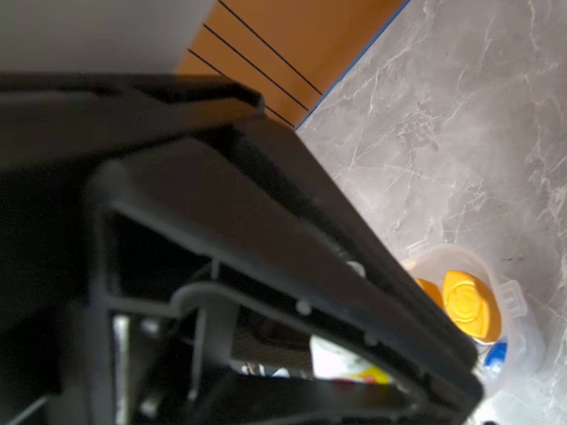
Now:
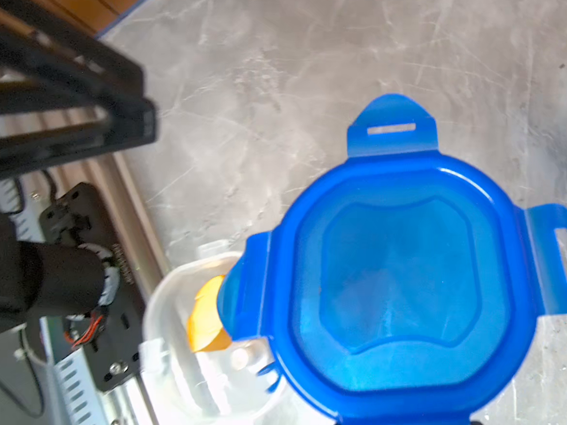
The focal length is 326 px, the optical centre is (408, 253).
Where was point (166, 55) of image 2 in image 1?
[344, 127]
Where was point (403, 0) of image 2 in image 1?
[550, 25]
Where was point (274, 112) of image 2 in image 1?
[432, 151]
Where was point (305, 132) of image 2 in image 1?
[462, 163]
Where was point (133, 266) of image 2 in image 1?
hidden
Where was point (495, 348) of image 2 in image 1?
moved
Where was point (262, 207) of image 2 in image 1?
[426, 235]
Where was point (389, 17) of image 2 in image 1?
[537, 43]
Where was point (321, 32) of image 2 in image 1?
[470, 75]
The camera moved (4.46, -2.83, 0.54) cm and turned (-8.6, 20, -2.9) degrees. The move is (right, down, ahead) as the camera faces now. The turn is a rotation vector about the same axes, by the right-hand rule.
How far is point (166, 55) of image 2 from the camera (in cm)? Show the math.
Match in image 1: (344, 127)
Lens distortion: small, but non-square pixels can throw off triangulation
Depth ≈ 35.7 cm
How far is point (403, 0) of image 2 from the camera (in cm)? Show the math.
Match in image 1: (550, 25)
Lens distortion: small, but non-square pixels can throw off triangulation
Depth ≈ 31.5 cm
